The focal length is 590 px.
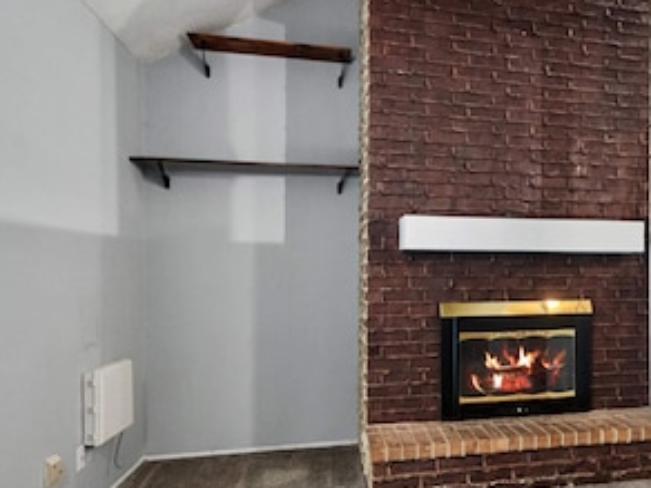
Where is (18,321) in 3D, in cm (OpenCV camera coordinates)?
(-107, 30, 249)

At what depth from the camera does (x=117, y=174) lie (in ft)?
11.4

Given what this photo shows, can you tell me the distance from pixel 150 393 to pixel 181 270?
2.54 ft

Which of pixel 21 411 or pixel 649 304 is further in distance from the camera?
pixel 649 304

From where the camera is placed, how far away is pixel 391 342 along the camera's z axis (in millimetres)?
3183

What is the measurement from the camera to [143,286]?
12.9 ft

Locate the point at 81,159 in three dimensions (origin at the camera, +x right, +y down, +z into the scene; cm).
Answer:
(-103, -36, 305)

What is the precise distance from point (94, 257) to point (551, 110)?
250 centimetres

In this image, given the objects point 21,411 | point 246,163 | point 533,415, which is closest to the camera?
point 21,411

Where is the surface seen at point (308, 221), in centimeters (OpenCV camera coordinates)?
(-6, -13, 400)

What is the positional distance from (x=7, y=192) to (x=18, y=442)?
35.5 inches

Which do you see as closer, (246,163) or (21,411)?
(21,411)

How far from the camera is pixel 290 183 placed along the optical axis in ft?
13.1

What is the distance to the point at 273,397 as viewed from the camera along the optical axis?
3.94 meters

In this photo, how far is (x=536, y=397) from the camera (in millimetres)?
3112

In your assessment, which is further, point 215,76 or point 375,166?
point 215,76

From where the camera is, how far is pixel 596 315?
10.5 ft

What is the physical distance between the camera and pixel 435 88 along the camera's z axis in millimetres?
3279

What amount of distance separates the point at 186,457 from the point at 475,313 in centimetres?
203

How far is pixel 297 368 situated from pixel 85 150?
1.74 m

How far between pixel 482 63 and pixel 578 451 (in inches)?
86.2

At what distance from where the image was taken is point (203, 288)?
13.0ft

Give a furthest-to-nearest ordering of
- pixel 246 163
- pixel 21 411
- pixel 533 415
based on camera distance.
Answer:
pixel 246 163
pixel 533 415
pixel 21 411
